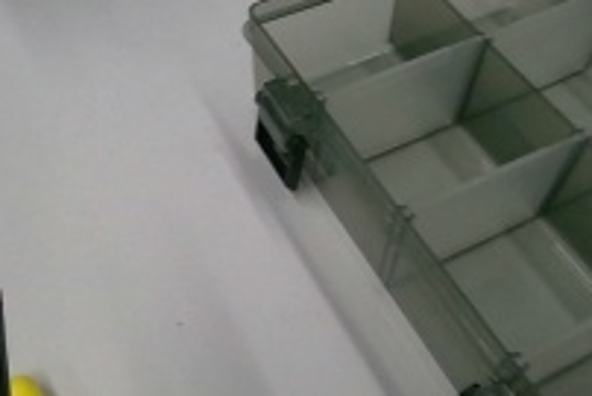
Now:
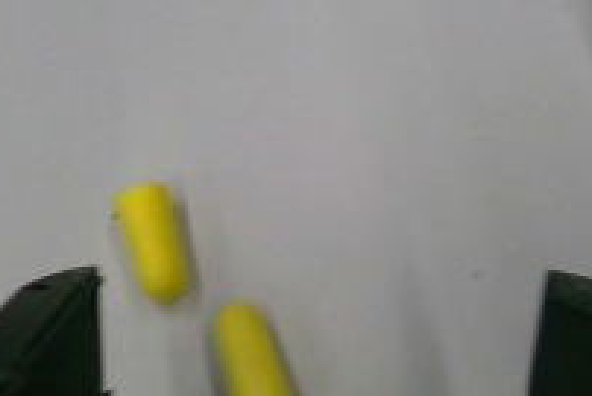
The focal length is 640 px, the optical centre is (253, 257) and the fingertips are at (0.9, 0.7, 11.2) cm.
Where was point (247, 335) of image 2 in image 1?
[25, 393]
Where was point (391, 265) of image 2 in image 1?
[123, 330]
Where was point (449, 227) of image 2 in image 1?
[158, 298]
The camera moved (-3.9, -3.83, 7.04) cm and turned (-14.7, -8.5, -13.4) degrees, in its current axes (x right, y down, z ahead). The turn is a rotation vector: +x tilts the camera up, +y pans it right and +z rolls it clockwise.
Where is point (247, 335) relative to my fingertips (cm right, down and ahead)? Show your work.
Match in image 1: (25, 393)
Lens distortion: small
Corrected for the turn = (25, 393) rotated by (14.7, 8.5, 13.4) degrees = (124, 183)
Disparity in y = 183 - 335 = -152 px
Pixels from centre = 183 - 257 = -74 px
Depth = (focal length * move down - pixels from centre * move ahead) / disparity = (640 * (-3.83) - (-74) * 7.04) / (-152) = (-2451.2 - (-520.96)) / (-152) = -1930.24 / (-152) = 12.7 cm
Right of the camera = (x - centre x) * depth / focal length = (247 - 253) * 12.7 / 640 = -0.1 cm
Down from the camera = (y - centre y) * depth / focal length = (335 - 257) * 12.7 / 640 = 1.5 cm
From the fingertips = (right, down, depth) - fingertips = (-0.1, 1.5, 12.7) - (0.9, 0.7, 11.2) = (-1.0, 0.8, 1.5) cm
Between the fingers? maybe
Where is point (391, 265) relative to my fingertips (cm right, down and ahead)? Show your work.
Match in image 1: (123, 330)
Lens distortion: small
Corrected for the turn = (123, 330) rotated by (14.7, 8.5, 13.4) degrees = (225, 145)
Disparity in x = 225 - 391 = -166 px
Pixels from centre = 225 - 253 = -28 px
Depth = (focal length * move right - pixels from centre * move ahead) / disparity = (640 * (-3.9) - (-28) * 7.04) / (-166) = (-2496 - (-197.12)) / (-166) = -2298.88 / (-166) = 13.8 cm
Right of the camera = (x - centre x) * depth / focal length = (391 - 253) * 13.8 / 640 = 3.0 cm
Down from the camera = (y - centre y) * depth / focal length = (265 - 257) * 13.8 / 640 = 0.2 cm
From the fingertips = (right, down, depth) - fingertips = (3.0, 0.2, 13.8) - (0.9, 0.7, 11.2) = (2.1, -0.5, 2.6) cm
Between the fingers? no
